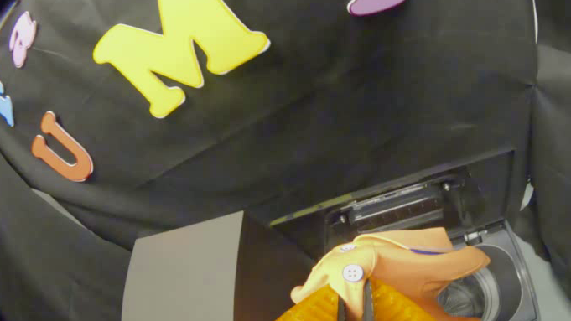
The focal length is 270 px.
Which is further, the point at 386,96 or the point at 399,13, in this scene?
the point at 386,96

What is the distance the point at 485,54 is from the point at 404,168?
0.55 metres

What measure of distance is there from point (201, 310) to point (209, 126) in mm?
493

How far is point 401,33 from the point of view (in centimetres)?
54.1

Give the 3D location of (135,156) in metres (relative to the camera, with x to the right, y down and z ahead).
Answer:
(-0.465, -0.021, 0.726)

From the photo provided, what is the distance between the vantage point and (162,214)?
37.97 inches

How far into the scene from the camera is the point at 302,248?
448 mm

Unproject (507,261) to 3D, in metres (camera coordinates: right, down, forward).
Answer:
(0.355, 0.196, 0.302)

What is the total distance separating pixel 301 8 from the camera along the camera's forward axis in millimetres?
474

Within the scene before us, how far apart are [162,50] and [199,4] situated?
13.3cm

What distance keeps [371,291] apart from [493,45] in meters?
0.70

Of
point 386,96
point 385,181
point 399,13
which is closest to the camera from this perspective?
point 399,13

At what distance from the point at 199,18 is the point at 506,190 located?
2.106 ft

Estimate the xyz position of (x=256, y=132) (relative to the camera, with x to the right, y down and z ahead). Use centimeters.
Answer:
(-8.0, -8.6, 71.6)

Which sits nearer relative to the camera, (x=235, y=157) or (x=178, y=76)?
(x=178, y=76)

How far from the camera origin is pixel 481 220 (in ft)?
1.14

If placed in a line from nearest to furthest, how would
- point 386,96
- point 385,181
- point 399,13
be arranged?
point 399,13
point 386,96
point 385,181

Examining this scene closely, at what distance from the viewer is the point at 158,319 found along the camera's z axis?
333 millimetres

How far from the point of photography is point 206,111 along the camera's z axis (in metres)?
0.63

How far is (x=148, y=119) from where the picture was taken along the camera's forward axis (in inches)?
24.59

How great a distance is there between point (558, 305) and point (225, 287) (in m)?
1.11

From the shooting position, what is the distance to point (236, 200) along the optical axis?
95.0 centimetres

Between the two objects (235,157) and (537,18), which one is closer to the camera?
(537,18)
